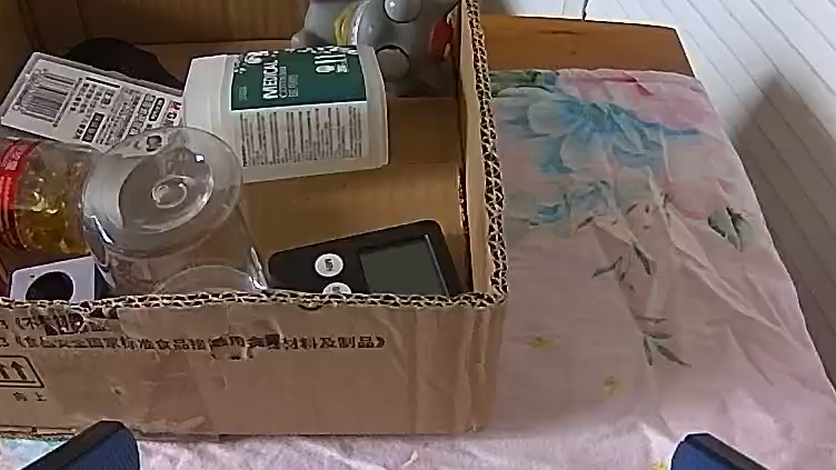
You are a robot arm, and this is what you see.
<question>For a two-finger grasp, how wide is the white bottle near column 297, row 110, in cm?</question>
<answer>approximately 8.2 cm</answer>
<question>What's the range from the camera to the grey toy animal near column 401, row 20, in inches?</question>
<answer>approximately 14.8 in</answer>
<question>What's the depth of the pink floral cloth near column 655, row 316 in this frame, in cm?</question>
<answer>approximately 33.2 cm</answer>
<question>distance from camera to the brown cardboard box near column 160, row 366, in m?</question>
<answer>approximately 0.253 m</answer>
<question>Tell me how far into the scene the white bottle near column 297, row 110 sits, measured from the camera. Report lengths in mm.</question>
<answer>approximately 323 mm</answer>
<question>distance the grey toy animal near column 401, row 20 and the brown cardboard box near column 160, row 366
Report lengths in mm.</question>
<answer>approximately 202 mm</answer>
